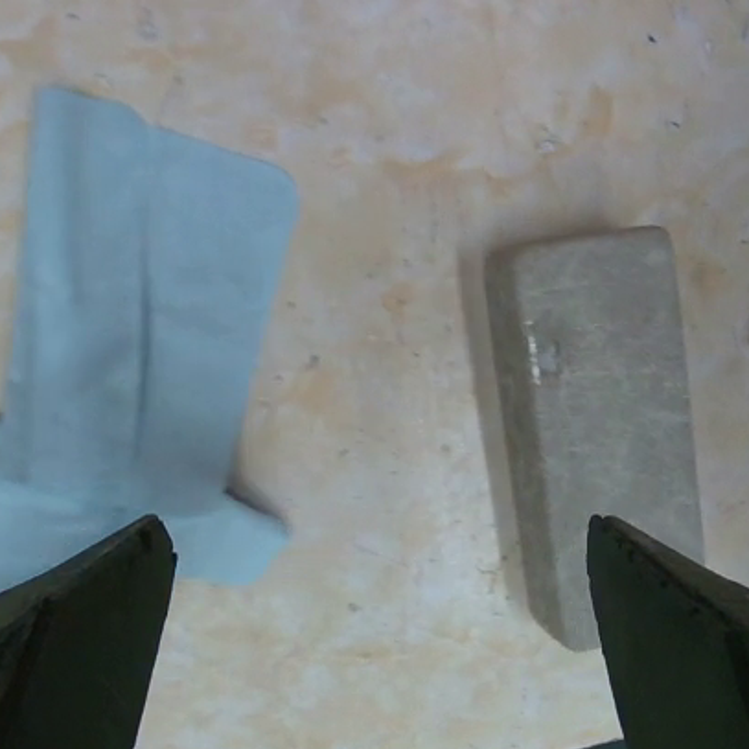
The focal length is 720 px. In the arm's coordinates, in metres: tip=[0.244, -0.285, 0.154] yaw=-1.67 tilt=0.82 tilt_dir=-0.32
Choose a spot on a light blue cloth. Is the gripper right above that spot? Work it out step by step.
Light blue cloth: pixel (155, 238)
Where the gripper would land: (304, 465)
Gap right in the image ~ -0.055 m
Gap up in the image ~ 0.084 m
Image right, in the arm's axes = (cos(yaw), sin(yaw)) = (cos(-1.67), sin(-1.67)) = (-0.099, -0.995)
Image up, in the arm's axes = (-sin(yaw), cos(yaw)) = (0.995, -0.099)
Move = gap right * image right + gap up * image up = -0.055 * (-0.099, -0.995) + 0.084 * (0.995, -0.099) = (0.089, 0.046) m
New position = tip + move = (0.244, -0.285) + (0.089, 0.046) = (0.333, -0.239) m
Distance to move = sqrt(0.089**2 + 0.046**2) = 0.100 m
Lined up (within 0.02 m)? 0.100 >= 0.02, so no
